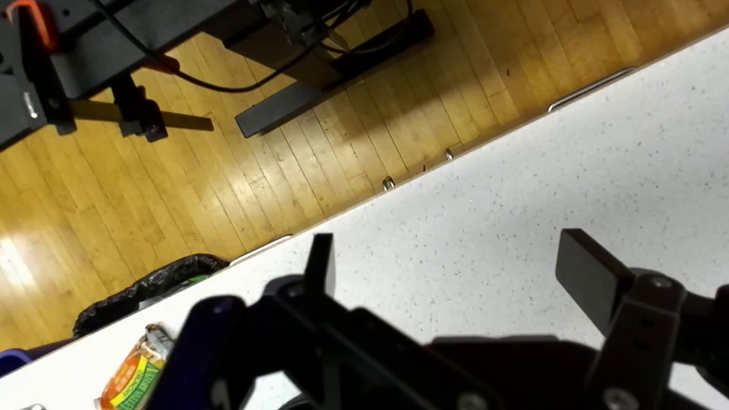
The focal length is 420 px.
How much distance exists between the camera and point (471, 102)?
116.7 cm

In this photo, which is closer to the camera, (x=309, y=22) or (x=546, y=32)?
(x=309, y=22)

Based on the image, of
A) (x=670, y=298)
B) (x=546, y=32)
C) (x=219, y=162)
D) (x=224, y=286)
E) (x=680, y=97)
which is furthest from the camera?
(x=219, y=162)

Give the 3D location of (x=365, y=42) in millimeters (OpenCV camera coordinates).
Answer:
(-4, -446, 1144)

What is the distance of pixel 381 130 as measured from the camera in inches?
47.75

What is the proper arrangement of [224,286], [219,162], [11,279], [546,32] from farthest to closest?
[11,279], [219,162], [546,32], [224,286]

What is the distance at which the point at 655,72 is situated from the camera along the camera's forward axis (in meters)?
0.334

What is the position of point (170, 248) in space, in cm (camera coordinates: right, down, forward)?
(-64.1, 13.9, 136.0)

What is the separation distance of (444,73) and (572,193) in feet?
2.924

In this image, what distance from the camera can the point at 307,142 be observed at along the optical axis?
4.095 ft

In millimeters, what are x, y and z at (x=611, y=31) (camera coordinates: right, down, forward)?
(638, -457, 1095)

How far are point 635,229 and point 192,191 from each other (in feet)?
4.085

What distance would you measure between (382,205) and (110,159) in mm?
1283

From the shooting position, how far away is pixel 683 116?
334 millimetres

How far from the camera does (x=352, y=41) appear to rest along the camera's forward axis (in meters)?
1.174

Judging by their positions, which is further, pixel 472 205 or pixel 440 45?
pixel 440 45

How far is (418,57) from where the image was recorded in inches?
46.05

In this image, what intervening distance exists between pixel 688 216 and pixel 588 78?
2.985 ft

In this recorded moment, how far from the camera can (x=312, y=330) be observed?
3.84 inches

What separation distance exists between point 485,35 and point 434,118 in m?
0.258

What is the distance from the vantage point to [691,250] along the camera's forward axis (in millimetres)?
347

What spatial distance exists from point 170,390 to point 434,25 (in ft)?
3.990
